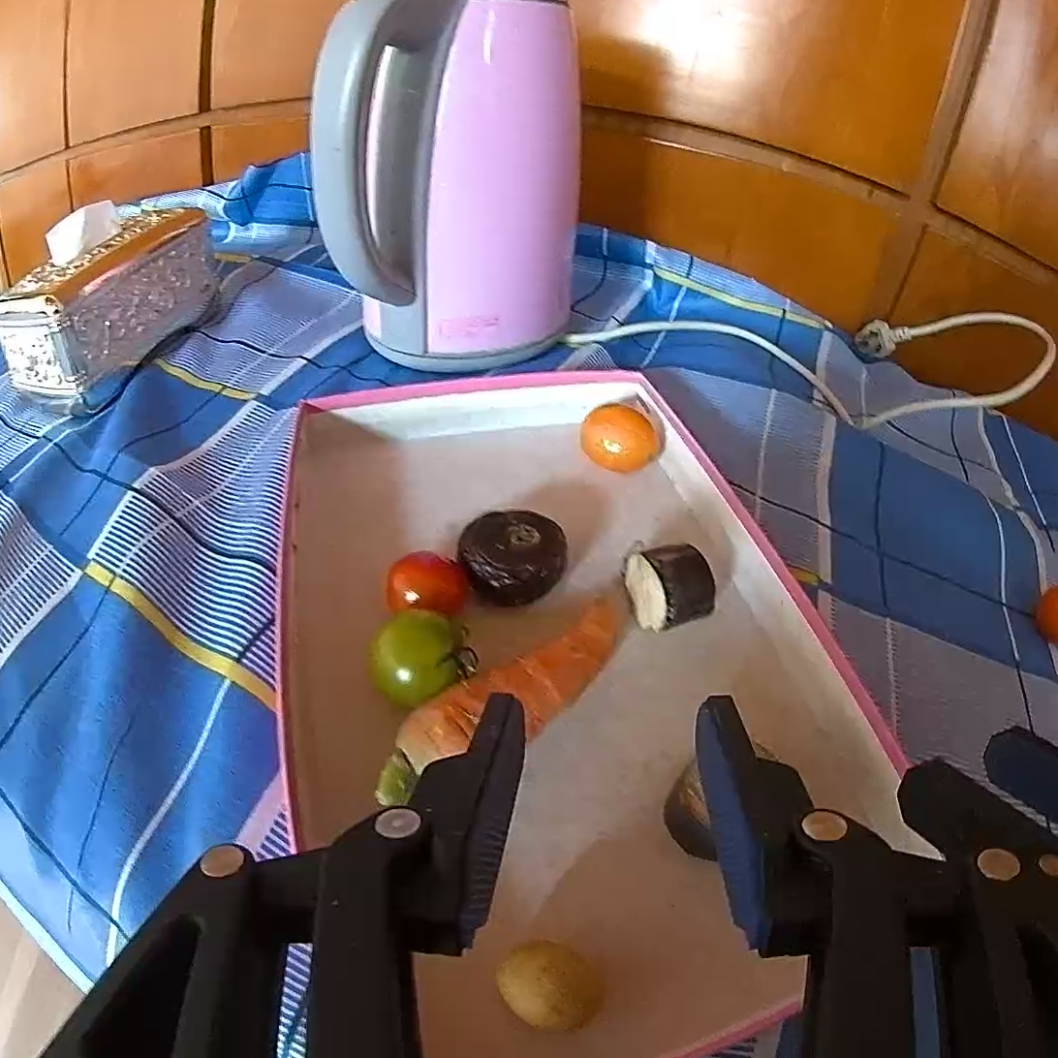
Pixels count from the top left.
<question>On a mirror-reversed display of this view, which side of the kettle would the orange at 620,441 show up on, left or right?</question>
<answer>left</answer>
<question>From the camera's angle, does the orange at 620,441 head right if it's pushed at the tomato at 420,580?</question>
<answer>no</answer>
